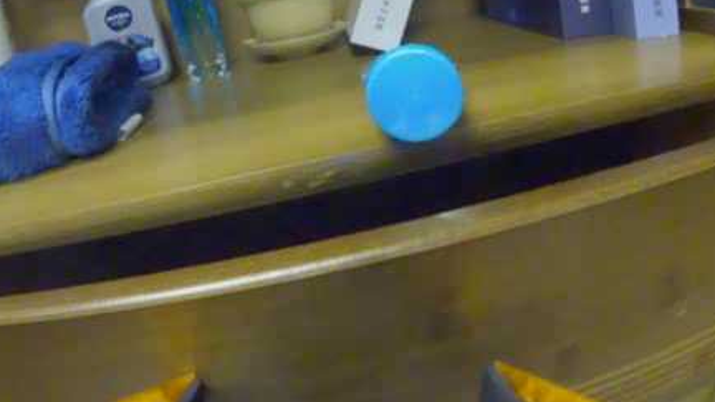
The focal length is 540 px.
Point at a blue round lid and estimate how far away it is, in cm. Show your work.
Position in the image: (414, 81)
Edges: (364, 92), (462, 92)
Apparent size = 462 - 364 = 98 px
Actual size: about 3.1 cm
Distance = focal length * actual size / apparent size = 540 * 3.1 / 98 = 17.1 cm
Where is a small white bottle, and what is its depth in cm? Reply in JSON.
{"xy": [119, 15], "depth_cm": 40.3}
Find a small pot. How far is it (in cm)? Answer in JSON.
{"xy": [288, 10], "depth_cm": 38.9}
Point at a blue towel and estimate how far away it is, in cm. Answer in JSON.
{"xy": [2, 123], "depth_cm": 21.7}
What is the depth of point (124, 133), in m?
0.269
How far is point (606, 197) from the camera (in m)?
0.138
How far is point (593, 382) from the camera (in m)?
0.158
